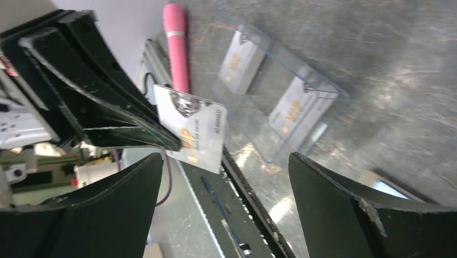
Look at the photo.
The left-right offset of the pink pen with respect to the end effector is 0.105 m to the left.
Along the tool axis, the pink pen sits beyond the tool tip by 0.370 m.
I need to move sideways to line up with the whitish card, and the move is 0.021 m to the right.
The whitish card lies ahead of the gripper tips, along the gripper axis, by 0.208 m.
